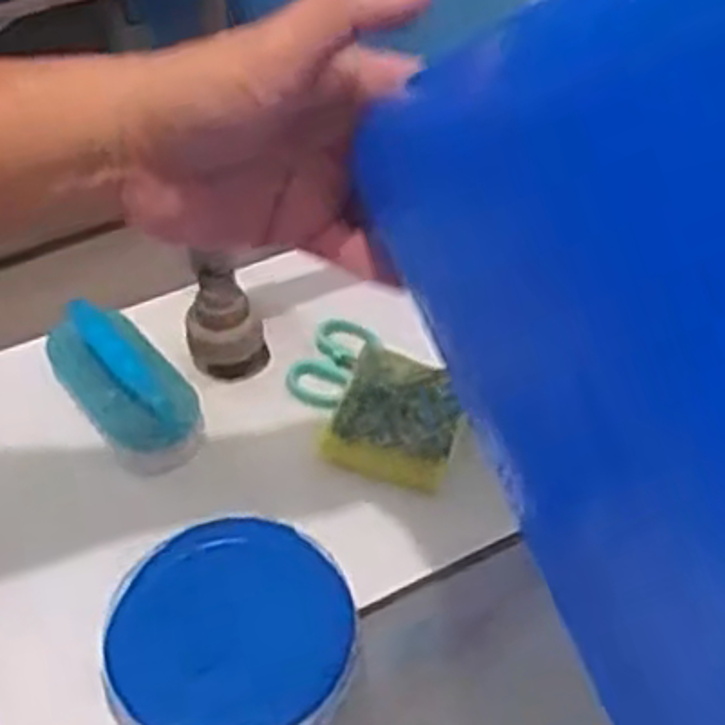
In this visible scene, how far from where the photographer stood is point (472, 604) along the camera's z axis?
638 mm

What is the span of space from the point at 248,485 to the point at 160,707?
0.142 metres

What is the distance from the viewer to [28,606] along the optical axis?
619 mm

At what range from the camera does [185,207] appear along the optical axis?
42.1 centimetres

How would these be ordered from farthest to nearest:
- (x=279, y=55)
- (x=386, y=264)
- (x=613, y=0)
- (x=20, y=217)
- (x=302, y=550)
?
(x=302, y=550) > (x=386, y=264) > (x=20, y=217) > (x=279, y=55) > (x=613, y=0)

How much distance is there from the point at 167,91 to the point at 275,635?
0.953ft

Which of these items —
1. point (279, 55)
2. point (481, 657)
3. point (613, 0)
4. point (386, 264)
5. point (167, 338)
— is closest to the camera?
point (613, 0)

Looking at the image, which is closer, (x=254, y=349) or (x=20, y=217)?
(x=20, y=217)

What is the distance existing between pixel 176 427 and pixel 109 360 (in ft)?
0.179

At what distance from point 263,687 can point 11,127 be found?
0.290 m

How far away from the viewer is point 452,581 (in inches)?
24.62

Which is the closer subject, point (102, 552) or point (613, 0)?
point (613, 0)

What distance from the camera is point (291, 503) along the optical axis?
2.104ft

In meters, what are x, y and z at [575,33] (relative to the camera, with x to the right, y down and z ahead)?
(0.055, -0.085, 0.285)

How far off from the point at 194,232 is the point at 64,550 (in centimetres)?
26.4

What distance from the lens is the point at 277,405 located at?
2.257ft

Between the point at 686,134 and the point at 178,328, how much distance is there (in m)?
0.494

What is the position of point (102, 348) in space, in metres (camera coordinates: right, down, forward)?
(-0.149, -0.010, 0.664)

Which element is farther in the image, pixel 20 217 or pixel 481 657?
pixel 481 657

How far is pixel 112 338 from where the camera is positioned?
2.196ft

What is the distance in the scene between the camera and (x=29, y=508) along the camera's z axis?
64.2 cm

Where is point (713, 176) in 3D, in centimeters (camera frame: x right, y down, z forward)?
(9.3, -5.0, 29.7)

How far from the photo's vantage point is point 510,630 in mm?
660
